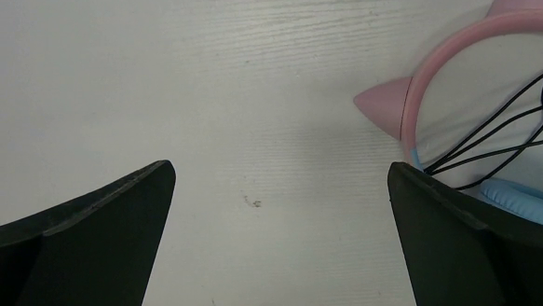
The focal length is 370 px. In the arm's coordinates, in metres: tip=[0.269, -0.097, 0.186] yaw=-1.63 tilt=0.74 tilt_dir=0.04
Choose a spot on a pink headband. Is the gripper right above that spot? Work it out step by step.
Pink headband: at (524, 6)
Spot straight below the gripper: (305, 118)
Error right in the picture ≈ 0.173 m
Error up in the picture ≈ 0.092 m
Picture right, in the arm's axes = (cos(yaw), sin(yaw)) = (cos(-1.63), sin(-1.63)) = (-0.059, -0.998)
Picture up, in the arm's axes = (-sin(yaw), cos(yaw)) = (0.998, -0.059)
Move = error right × picture right + error up × picture up = 0.173 × (-0.059, -0.998) + 0.092 × (0.998, -0.059) = (0.082, -0.178) m
New position = tip + move = (0.269, -0.097) + (0.082, -0.178) = (0.351, -0.275) m
Distance to move = √(0.082² + (-0.178)²) = 0.196 m
Lined up (within 0.02 m)? 0.196 ≥ 0.02, so no
